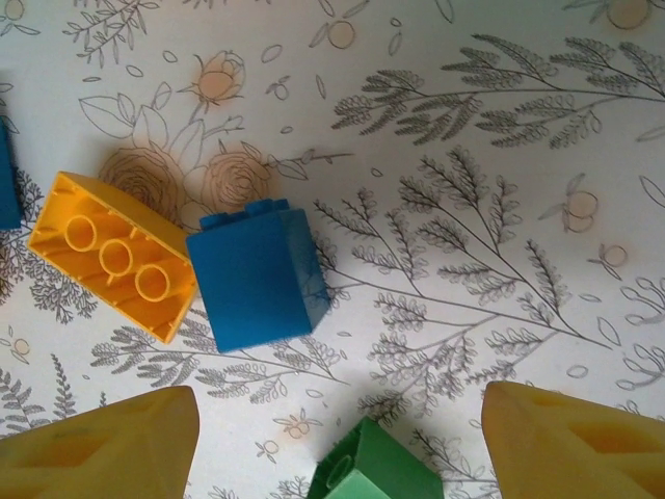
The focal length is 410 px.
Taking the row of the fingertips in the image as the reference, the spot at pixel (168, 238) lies above it.
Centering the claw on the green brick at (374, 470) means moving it 1.2 centimeters right and 4.8 centimeters down.
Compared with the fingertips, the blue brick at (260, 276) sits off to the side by 2.3 centimeters left.
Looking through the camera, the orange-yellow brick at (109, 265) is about 14.2 centimeters away.
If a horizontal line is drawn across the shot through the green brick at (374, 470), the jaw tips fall above it.
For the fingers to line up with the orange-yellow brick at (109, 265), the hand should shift 8.1 centimeters left.
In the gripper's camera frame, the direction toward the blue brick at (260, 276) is up.
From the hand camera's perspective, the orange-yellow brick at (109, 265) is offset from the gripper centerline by 0.6 centimeters up.
